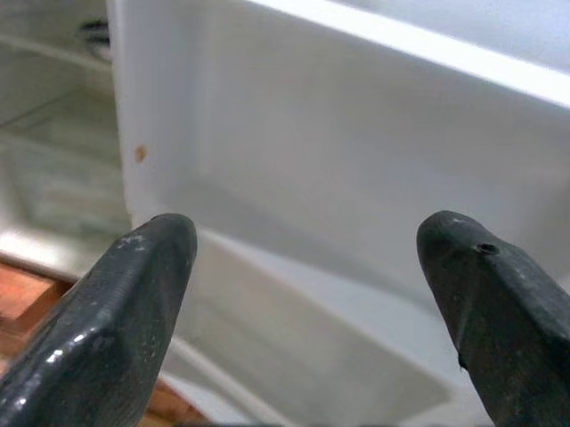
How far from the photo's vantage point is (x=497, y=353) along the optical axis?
69mm

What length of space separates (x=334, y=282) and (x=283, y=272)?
0.172ft

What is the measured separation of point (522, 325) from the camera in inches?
2.42

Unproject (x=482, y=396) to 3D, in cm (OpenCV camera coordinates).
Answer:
(4.0, 3.7, 7.4)

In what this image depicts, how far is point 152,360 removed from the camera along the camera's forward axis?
7.2cm

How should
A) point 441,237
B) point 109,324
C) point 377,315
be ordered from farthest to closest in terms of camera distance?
1. point 377,315
2. point 441,237
3. point 109,324

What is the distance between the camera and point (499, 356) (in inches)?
2.69

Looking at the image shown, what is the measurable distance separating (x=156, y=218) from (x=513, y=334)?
0.079m

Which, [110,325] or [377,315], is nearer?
[110,325]

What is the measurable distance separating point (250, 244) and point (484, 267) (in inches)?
12.26

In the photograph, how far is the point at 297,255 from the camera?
0.359 m

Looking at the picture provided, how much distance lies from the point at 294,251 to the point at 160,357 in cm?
28.4

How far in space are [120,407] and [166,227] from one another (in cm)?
3.7

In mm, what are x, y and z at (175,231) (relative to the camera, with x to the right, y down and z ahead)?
(-27, 4, 87)

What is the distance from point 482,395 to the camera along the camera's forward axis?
7.4 cm

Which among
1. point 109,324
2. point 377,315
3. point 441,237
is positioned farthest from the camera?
point 377,315

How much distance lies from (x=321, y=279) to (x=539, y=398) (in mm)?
294

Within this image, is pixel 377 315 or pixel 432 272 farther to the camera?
pixel 377 315

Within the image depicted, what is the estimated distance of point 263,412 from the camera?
0.520 meters

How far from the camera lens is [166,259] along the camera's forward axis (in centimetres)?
7.8

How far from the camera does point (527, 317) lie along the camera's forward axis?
0.061 meters

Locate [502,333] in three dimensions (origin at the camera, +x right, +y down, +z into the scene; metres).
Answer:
(0.040, 0.022, 0.067)
